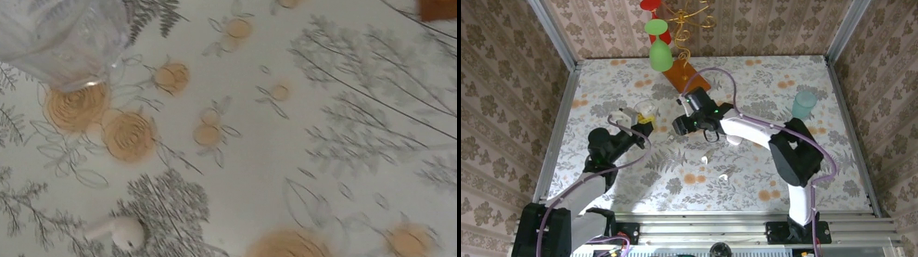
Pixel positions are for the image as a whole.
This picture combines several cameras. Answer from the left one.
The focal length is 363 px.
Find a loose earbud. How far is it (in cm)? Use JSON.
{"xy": [121, 232], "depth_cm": 17.9}
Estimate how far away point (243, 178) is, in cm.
17.9
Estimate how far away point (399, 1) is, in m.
0.18
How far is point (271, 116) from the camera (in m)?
0.18
